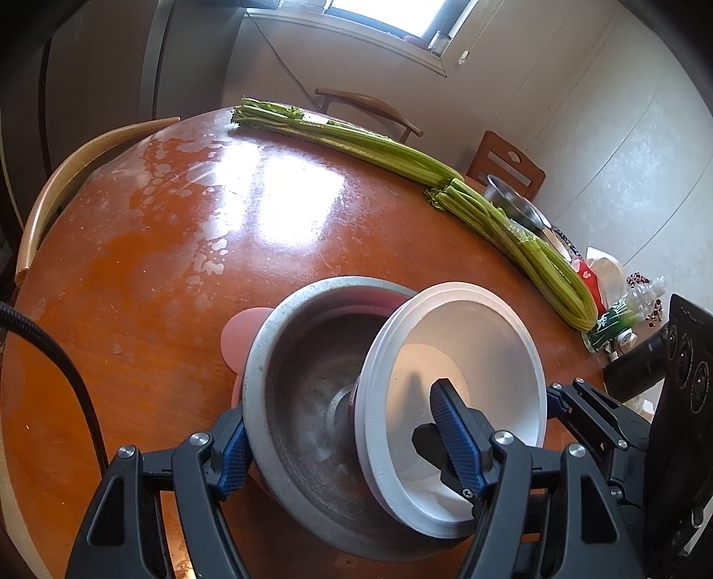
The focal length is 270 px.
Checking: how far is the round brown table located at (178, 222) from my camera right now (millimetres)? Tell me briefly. 203 mm or so.
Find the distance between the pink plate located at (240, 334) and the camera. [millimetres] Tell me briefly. Estimated at 144 mm.
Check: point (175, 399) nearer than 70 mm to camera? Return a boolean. False
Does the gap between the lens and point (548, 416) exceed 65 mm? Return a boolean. True
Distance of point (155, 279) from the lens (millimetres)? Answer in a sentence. The camera is 168 mm from point (155, 279).
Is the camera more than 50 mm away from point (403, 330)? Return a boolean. True
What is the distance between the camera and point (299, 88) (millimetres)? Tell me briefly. Roughly 875 mm from the viewpoint.
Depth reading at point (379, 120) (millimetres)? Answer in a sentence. I'd say 1013 mm.
